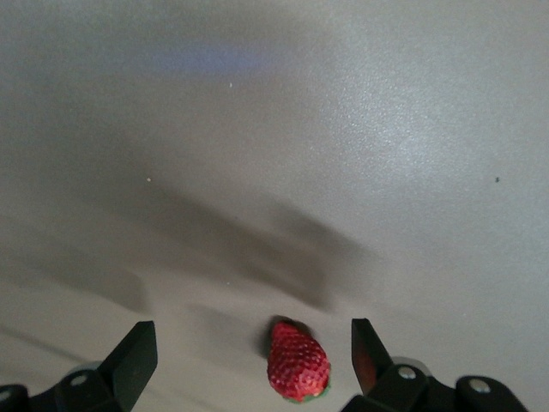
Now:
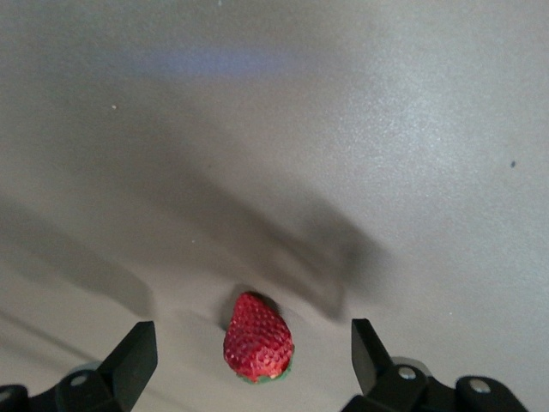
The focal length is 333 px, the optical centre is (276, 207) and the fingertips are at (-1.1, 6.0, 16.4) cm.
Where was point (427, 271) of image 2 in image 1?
[423, 274]
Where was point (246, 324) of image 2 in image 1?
[286, 350]
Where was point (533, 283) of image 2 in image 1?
[535, 278]
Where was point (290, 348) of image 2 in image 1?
[327, 366]
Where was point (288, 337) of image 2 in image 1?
[324, 357]
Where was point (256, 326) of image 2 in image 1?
[295, 351]
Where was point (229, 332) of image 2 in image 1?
[271, 359]
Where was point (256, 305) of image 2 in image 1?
[291, 332]
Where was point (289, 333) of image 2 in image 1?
[324, 353]
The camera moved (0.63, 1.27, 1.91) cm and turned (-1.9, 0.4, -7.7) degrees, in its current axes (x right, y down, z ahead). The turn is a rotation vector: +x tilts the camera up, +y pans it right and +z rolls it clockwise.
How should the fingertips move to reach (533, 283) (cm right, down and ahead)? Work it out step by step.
Same point in image 1: (535, 278)
Lens distortion: small
With the camera's turn undone = (535, 278) rotated by (1.9, -0.4, 7.7) degrees = (518, 300)
Shift in y = 300 − 283 = 17 px
Pixels from centre = 300 − 207 = 93 px
Depth = (focal length × move down − pixels from centre × move ahead) ÷ shift = (333 × 1.27 − 93 × 1.91) ÷ 17 = (422.91 − 177.63) ÷ 17 = 245.28 ÷ 17 = 14.4 cm
Right of the camera ≈ 11.3 cm
Down from the camera ≈ 3.3 cm
From the fingertips = (right, down, depth) − fingertips = (11.3, 3.3, 14.4) − (-1.1, 6.0, 16.4) = (12.4, -2.7, -2.0) cm
Would closing now pinch that exact spot? no
